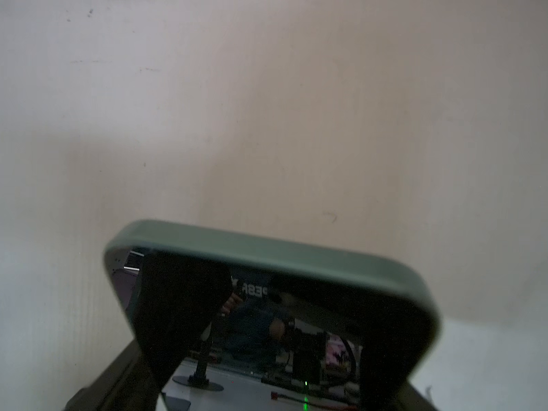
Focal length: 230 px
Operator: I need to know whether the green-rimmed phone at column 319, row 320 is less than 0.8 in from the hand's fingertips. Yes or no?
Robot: no
